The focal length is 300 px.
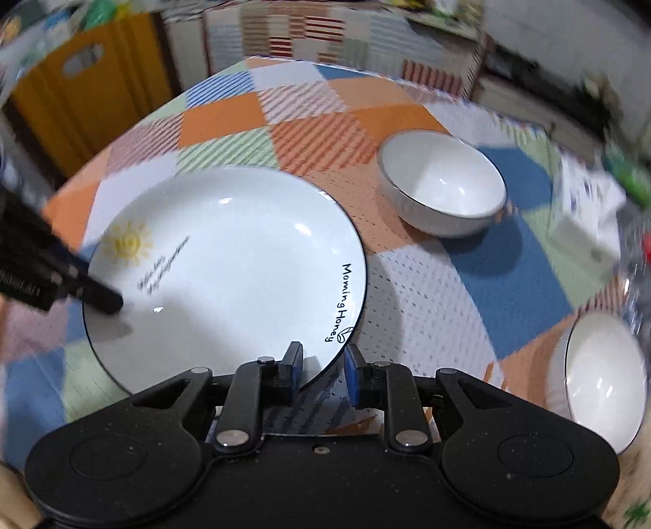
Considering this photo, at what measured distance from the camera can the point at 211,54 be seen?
1256 millimetres

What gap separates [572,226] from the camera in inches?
9.44

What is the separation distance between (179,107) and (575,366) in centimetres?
63.6

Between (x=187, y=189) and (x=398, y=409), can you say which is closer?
(x=398, y=409)

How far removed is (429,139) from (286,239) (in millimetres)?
177

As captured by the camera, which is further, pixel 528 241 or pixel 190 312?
pixel 528 241

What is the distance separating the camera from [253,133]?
1.174 ft

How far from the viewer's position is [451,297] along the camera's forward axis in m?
0.241

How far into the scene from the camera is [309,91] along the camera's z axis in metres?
0.422

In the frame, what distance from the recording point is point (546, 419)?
0.178 feet

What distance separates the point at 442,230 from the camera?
0.231m

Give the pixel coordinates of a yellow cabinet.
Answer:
[81, 81]

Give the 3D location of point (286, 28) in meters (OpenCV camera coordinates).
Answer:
(-0.161, -1.148, 1.012)

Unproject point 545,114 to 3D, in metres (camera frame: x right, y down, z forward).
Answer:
(0.881, -0.658, 0.816)

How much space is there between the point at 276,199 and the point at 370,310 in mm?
119

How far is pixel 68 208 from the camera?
29.9cm

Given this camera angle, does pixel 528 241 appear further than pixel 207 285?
Yes

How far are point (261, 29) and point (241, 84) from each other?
1051 mm
